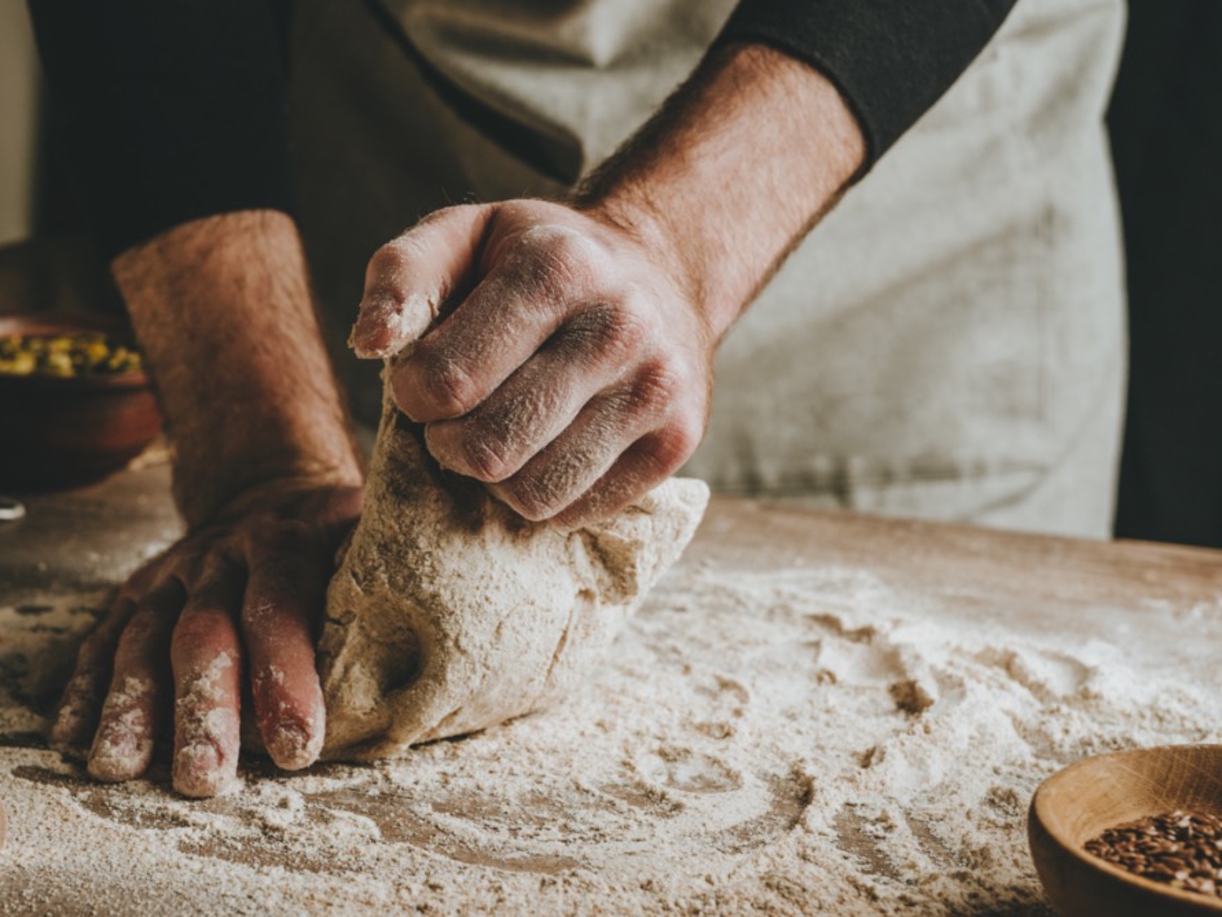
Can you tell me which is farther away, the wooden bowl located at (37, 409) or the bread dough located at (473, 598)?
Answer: wooden bowl
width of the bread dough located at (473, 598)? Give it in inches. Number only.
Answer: 6.9
